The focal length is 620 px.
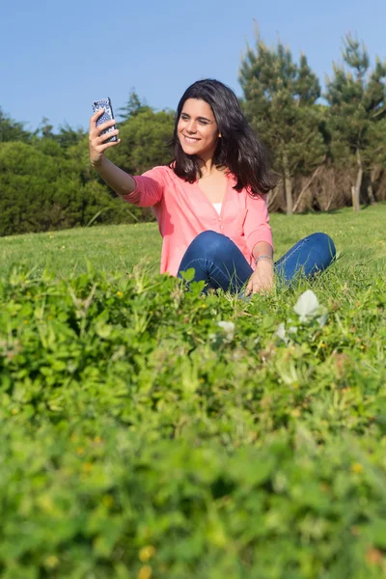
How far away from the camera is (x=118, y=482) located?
1022 millimetres

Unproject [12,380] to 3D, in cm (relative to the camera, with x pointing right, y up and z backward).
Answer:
(-48, -24, -164)

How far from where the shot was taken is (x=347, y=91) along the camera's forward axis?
24.8 m

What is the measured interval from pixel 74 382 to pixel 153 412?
240mm

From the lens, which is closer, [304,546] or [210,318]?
[304,546]

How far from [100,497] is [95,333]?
813mm

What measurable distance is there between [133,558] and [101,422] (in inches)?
18.3

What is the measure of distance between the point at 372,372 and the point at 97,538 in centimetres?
116

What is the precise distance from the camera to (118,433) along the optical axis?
4.10 feet

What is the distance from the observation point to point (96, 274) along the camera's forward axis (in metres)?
2.01

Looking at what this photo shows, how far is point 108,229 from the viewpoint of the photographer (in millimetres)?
15523

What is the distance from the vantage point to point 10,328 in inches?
65.1

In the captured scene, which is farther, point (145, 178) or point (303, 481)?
point (145, 178)

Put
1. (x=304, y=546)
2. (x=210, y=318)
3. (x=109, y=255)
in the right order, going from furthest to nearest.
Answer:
(x=109, y=255)
(x=210, y=318)
(x=304, y=546)

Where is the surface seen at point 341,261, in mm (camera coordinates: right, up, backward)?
(1262, 242, -5266)

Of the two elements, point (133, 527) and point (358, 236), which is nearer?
point (133, 527)

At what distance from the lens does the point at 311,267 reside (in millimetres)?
3600

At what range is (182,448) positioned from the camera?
1.06m

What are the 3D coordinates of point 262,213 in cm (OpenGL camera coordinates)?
(43, 47, -384)

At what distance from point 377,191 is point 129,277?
102 ft

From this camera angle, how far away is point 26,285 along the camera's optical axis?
6.36 ft

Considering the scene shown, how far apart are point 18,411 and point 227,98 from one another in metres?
2.70

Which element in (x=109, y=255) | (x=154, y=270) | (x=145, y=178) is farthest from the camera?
(x=109, y=255)
